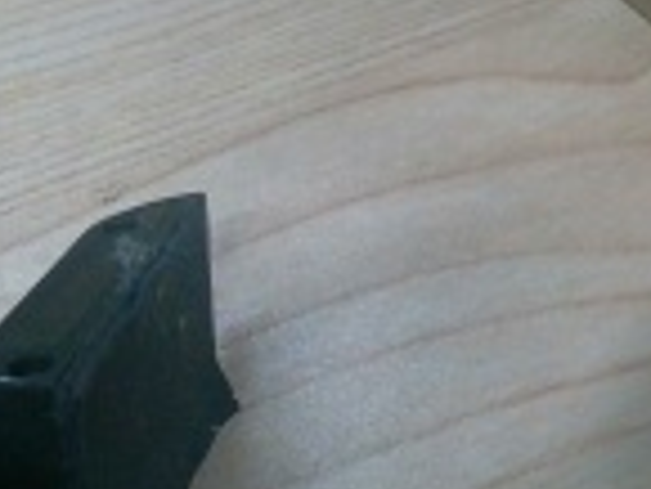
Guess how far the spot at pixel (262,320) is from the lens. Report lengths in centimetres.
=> 11.0 centimetres
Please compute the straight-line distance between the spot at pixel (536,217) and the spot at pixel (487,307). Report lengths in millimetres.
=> 13 millimetres
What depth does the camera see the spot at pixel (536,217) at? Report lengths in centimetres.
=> 11.4 centimetres
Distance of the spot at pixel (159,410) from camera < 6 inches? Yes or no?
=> yes
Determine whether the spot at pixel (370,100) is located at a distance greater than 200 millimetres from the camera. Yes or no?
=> no
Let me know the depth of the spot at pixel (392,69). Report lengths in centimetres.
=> 12.6 centimetres
